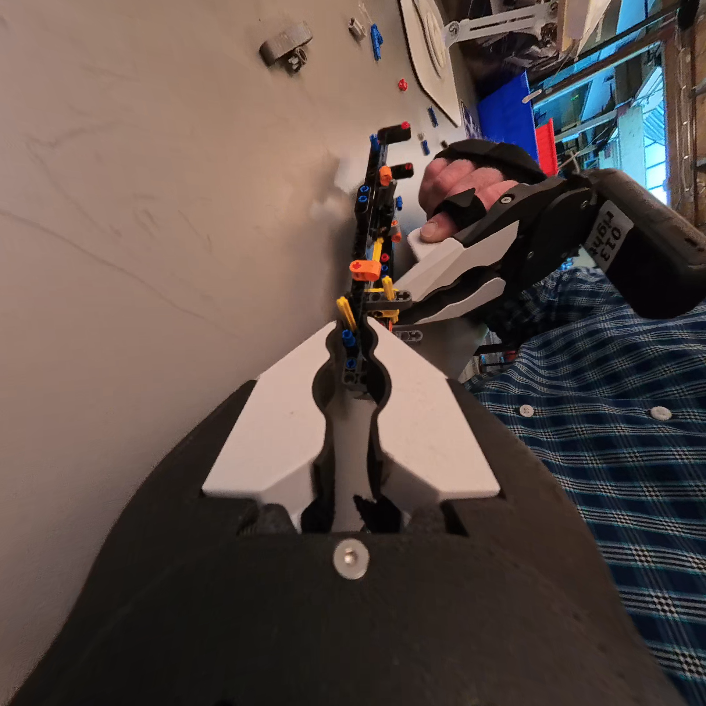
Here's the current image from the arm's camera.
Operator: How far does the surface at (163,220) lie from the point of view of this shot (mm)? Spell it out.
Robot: One hundred eight millimetres.
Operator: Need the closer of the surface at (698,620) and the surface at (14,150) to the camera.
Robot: The surface at (14,150).
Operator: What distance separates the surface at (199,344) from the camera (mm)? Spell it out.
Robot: One hundred fourteen millimetres.
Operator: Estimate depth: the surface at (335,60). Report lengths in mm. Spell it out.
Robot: Two hundred fourteen millimetres.
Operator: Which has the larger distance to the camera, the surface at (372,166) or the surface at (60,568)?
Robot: The surface at (372,166).
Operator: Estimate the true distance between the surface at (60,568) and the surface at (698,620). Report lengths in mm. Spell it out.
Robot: Two hundred fifty millimetres.
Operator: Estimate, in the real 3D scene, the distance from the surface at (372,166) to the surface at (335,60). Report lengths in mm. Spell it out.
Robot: One hundred nine millimetres.
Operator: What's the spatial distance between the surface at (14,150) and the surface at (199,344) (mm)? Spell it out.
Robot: Sixty-nine millimetres.
